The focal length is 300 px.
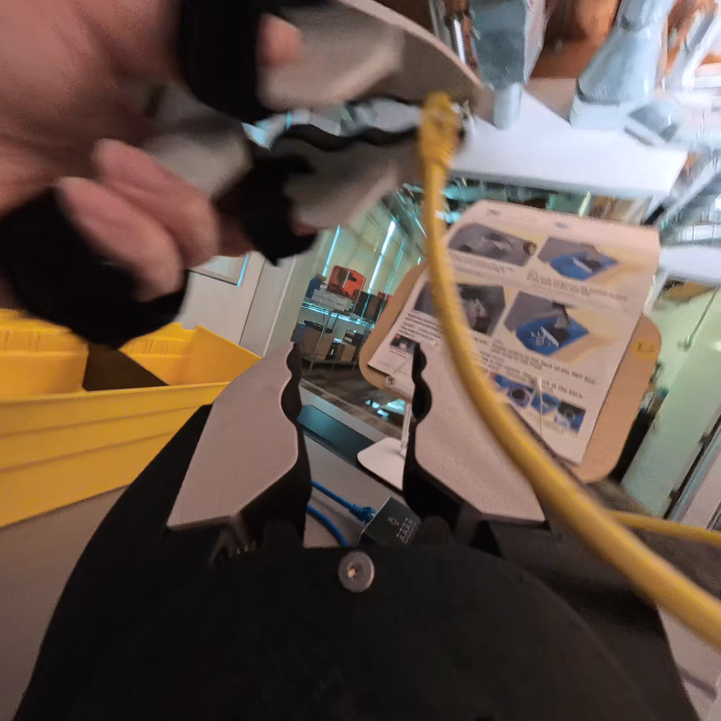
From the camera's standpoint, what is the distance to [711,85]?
172.6cm

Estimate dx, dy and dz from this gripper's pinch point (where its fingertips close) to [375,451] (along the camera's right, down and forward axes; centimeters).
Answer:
(2.7, 16.0, 36.3)

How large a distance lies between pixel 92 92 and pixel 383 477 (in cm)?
44.3

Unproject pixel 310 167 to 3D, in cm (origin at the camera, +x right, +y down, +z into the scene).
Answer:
(-2.1, -8.2, 12.9)

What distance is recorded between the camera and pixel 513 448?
0.200 feet

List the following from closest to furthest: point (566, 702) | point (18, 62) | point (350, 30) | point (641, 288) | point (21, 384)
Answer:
point (566, 702), point (18, 62), point (350, 30), point (21, 384), point (641, 288)

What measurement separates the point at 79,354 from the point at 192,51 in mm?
410

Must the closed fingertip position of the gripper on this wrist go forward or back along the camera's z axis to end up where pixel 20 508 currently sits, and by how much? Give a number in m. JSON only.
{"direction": "forward", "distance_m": 0.059}

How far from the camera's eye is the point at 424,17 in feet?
8.402

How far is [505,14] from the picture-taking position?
1675 mm

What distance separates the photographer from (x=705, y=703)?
26.8cm

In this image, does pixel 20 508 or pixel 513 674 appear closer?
pixel 513 674

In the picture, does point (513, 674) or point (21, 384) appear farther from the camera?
point (21, 384)

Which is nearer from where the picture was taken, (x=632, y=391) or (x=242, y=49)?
(x=242, y=49)

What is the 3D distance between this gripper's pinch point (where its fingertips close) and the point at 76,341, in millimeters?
394

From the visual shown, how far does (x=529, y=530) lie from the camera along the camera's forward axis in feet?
0.198

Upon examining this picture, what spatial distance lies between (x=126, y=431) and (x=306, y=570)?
0.262 m

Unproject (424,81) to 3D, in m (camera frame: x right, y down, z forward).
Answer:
(0.022, -0.095, 0.103)

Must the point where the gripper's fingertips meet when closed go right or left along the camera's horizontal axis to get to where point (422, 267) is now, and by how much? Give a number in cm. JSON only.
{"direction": "right", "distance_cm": 10.2}

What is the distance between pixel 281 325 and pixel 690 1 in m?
3.928

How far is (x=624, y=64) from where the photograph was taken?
5.800ft

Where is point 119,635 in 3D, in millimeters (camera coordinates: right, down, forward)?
(-37, 42, 46)

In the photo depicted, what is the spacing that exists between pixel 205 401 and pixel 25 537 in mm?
142

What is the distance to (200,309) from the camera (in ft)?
9.889

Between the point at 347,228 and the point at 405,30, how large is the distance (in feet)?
16.105

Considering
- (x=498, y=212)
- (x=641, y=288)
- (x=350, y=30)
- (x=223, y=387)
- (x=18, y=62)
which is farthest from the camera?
(x=498, y=212)

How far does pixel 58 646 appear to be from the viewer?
45mm
